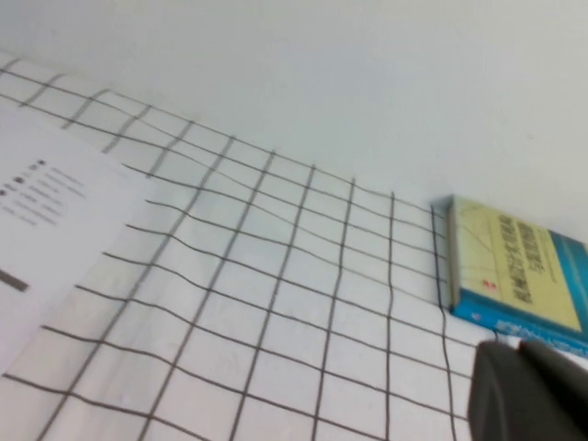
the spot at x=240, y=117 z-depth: 60.4 cm
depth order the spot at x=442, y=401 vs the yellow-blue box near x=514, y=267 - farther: The yellow-blue box near x=514, y=267
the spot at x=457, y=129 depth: 57.5 cm
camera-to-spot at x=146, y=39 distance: 57.3 cm
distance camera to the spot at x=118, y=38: 57.7 cm
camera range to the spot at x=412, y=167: 60.9 cm
